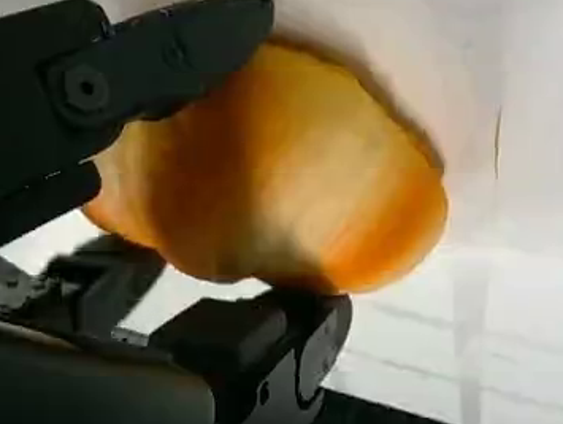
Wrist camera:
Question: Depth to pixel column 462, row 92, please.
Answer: About 139 mm from the camera.

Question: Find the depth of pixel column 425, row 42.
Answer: Roughly 129 mm.

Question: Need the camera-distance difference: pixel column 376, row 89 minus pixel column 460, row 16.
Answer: Depth difference is 26 mm.

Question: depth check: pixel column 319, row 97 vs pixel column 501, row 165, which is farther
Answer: The farther one is pixel column 501, row 165.

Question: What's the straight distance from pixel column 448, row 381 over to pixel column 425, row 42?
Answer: The distance is about 255 mm.

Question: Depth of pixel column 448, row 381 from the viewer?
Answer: 342 mm from the camera.

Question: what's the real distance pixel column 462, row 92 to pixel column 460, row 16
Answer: ~22 mm

